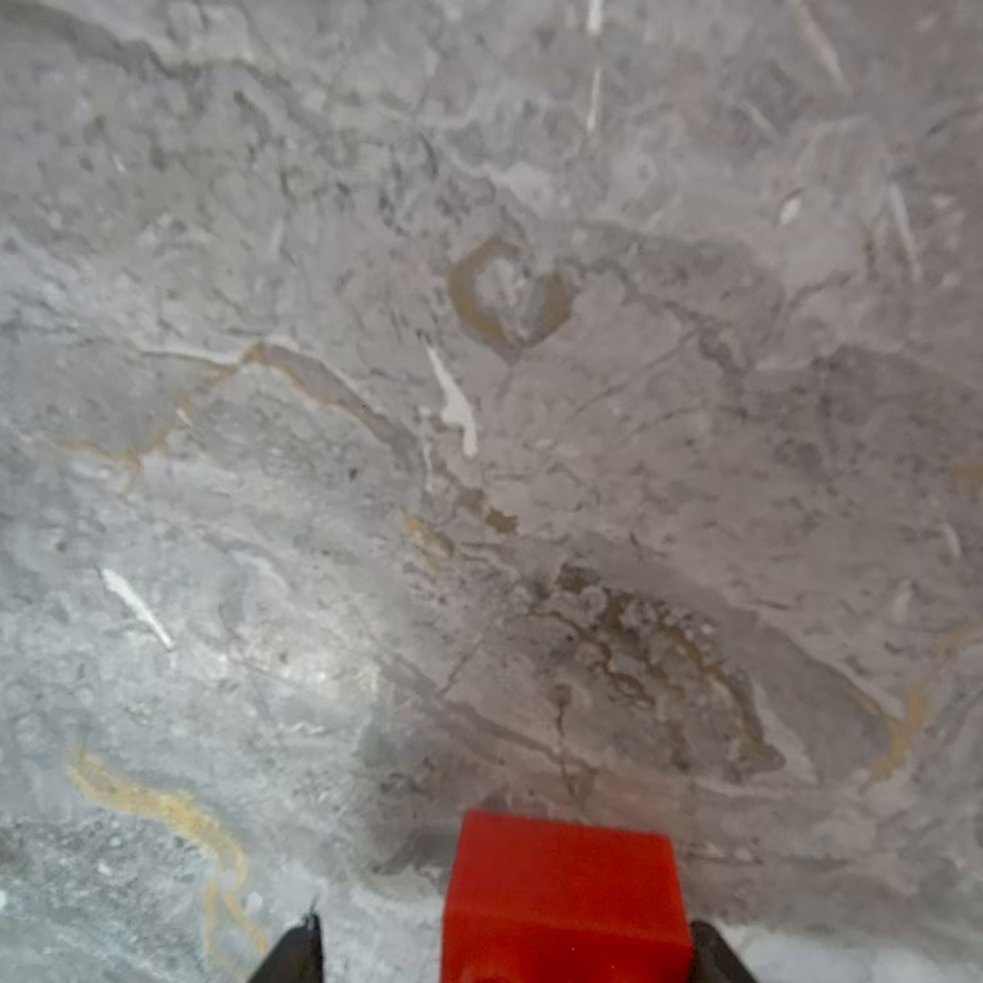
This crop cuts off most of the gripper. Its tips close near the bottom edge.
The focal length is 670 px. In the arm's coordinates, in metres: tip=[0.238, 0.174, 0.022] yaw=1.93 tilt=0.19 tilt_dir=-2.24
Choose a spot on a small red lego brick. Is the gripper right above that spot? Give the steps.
Small red lego brick: pixel (563, 969)
Going straight down, the gripper lands at: (507, 967)
Error right in the image: about 0.008 m
Error up in the image: about 0.008 m
Image right, in the arm's axes = (cos(yaw), sin(yaw)) = (cos(1.93), sin(1.93)) = (-0.352, 0.936)
Image up, in the arm's axes = (-sin(yaw), cos(yaw)) = (-0.936, -0.352)
Move = error right * image right + error up * image up = 0.008 * (-0.352, 0.936) + 0.008 * (-0.936, -0.352) = (-0.010, 0.005) m
Target = tip + move = (0.238, 0.174) + (-0.010, 0.005) = (0.228, 0.179) m
Length of the move = sqrt((-0.010)^2 + 0.005^2) = 0.011 m
Lined up (within 0.02 m)? 0.011 < 0.02, so yes
